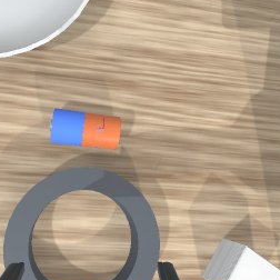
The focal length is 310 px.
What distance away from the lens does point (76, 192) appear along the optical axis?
23.4cm

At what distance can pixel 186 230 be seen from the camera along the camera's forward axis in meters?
0.250

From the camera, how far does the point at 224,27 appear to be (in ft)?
0.955

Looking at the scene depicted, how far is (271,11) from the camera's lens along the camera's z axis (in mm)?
306

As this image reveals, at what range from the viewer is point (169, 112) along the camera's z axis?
0.865 feet

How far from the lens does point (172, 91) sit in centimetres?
26.8
